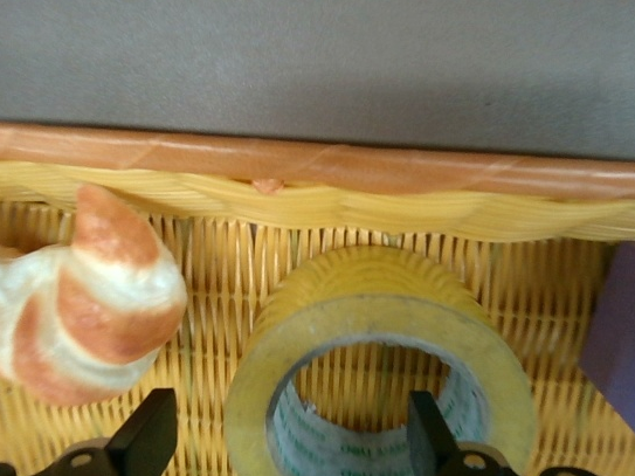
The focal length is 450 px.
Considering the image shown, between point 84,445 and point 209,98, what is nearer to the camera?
point 84,445

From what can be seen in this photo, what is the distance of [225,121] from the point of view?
0.183 metres

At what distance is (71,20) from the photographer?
0.175 m

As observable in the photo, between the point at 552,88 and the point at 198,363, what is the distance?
7.49 inches

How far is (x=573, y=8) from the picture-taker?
167 mm

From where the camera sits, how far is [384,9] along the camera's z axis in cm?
17.0

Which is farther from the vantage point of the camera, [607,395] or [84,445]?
[607,395]

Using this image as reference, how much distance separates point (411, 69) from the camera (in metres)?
0.175

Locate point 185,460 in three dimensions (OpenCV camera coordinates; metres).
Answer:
(-0.068, 0.114, 0.228)

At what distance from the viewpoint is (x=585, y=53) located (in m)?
0.171

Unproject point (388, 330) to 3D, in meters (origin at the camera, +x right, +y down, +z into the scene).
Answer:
(0.023, 0.030, 0.147)

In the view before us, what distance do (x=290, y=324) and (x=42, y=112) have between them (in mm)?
135

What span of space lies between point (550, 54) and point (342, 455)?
0.612ft

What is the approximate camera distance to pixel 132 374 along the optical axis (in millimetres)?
169

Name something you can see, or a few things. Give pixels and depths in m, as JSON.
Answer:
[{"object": "tape", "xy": [380, 374], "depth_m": 0.212}]

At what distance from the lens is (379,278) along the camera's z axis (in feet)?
0.524

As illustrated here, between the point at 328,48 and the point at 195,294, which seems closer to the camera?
the point at 328,48

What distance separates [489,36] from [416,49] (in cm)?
2.7
